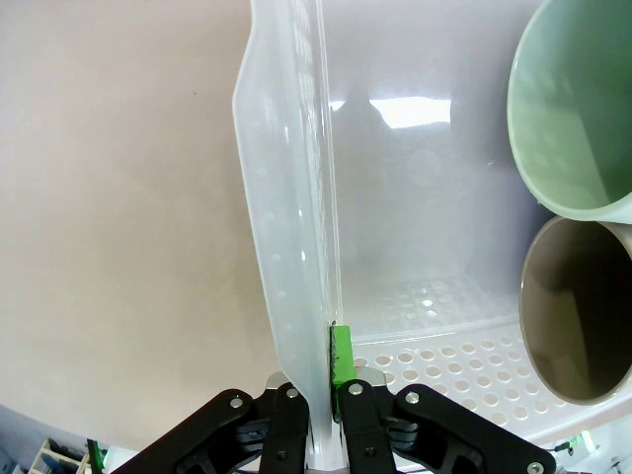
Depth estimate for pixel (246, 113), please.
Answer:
Around 0.066m.
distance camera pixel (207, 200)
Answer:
Around 0.167m.
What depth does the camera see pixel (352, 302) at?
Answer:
Around 0.192m.
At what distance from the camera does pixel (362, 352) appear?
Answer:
Around 0.193m.
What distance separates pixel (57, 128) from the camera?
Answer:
Around 0.148m.
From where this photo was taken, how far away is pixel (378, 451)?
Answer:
Around 0.074m.
